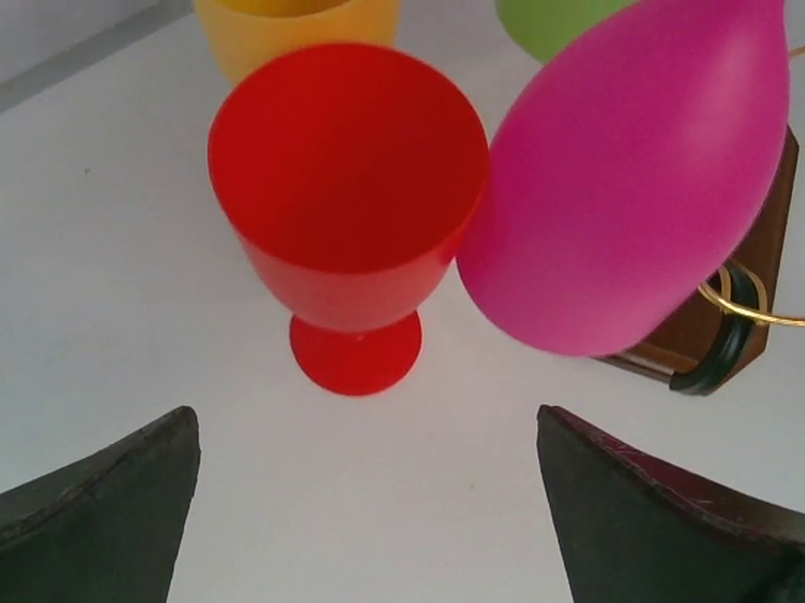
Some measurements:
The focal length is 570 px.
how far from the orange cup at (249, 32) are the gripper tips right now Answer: 5.4 inches
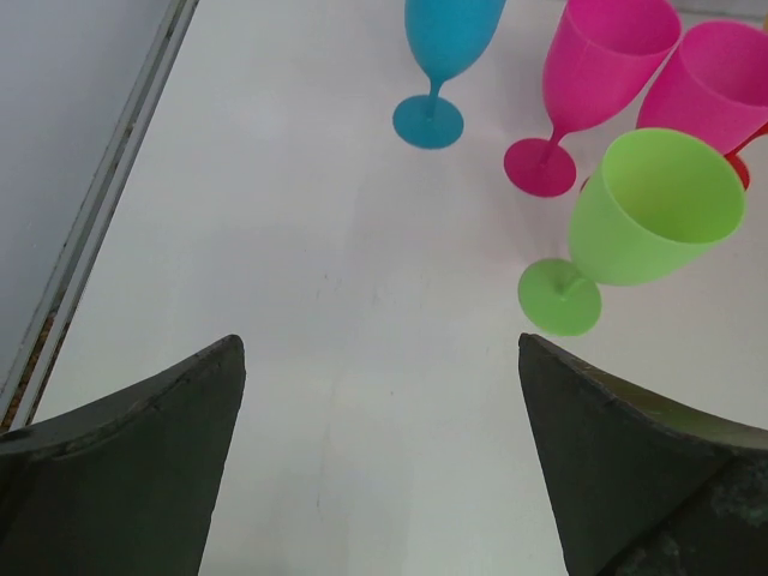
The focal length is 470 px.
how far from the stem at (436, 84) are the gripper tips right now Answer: 13.9 inches
